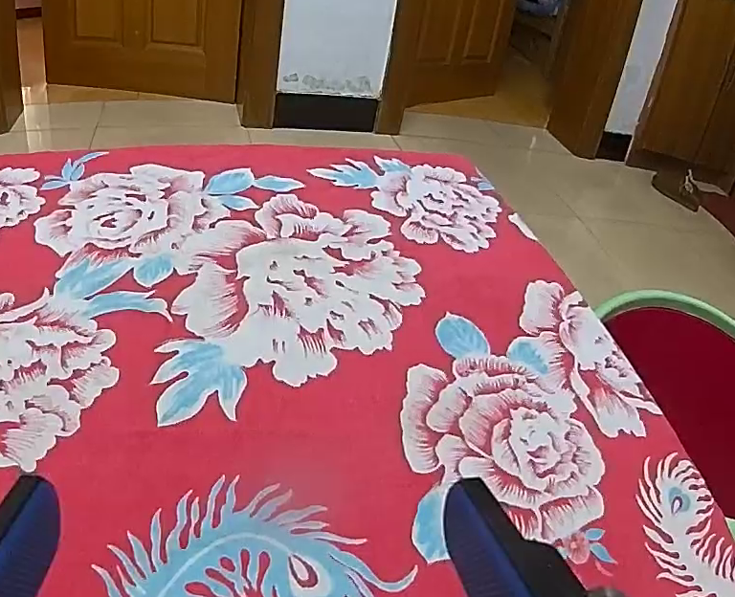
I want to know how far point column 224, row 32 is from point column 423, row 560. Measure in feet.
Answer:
Approx. 6.4 ft.
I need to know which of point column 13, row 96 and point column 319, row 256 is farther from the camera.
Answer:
Point column 13, row 96.
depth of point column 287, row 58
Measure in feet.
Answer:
Approx. 5.7 ft.
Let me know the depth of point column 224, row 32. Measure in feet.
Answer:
Approx. 6.0 ft.
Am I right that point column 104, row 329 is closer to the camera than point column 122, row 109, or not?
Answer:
Yes.
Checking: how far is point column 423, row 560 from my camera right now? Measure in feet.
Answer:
Approx. 0.7 ft.
